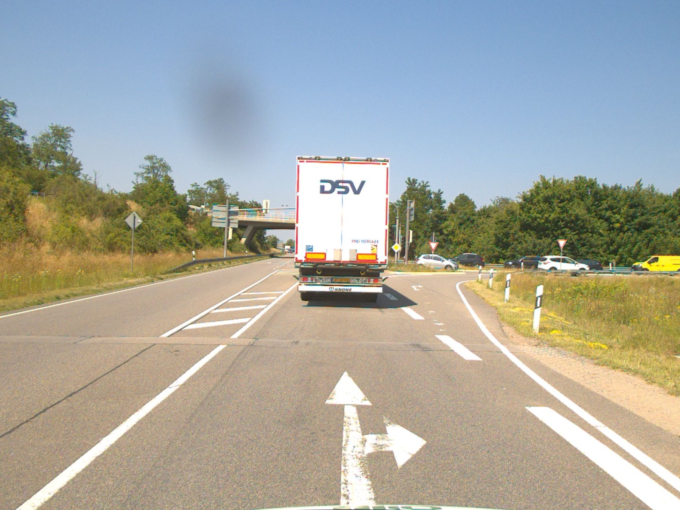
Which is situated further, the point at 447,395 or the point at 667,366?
the point at 667,366

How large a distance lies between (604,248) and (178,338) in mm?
72312

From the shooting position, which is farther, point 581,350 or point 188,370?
point 581,350

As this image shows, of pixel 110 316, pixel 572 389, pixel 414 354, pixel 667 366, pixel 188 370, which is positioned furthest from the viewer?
pixel 110 316

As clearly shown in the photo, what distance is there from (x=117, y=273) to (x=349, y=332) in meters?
24.7

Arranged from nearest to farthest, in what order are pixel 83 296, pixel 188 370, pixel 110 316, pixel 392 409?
pixel 392 409 → pixel 188 370 → pixel 110 316 → pixel 83 296

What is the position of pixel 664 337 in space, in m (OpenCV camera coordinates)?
(5.93, 1.44, 12.48)

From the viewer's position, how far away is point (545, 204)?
249 feet

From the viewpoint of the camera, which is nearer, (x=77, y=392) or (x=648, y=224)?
(x=77, y=392)

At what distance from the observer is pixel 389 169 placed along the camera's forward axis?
18678mm

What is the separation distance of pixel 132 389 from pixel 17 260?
24568 millimetres

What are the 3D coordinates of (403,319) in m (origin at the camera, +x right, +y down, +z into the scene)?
(1.48, 1.43, 15.89)

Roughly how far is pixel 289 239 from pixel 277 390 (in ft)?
36.8

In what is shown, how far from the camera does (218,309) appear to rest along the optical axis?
56.9ft

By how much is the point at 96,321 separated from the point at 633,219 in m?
72.7

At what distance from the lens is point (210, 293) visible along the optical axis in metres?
23.6

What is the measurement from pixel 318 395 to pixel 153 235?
163ft

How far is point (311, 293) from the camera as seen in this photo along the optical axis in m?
21.2

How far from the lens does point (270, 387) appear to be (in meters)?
7.64

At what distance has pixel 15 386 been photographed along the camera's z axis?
7484 mm

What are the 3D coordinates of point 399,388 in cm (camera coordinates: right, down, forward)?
(67, 145, 783)

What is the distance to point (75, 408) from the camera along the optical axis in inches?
261

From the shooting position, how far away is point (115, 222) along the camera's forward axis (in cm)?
5279
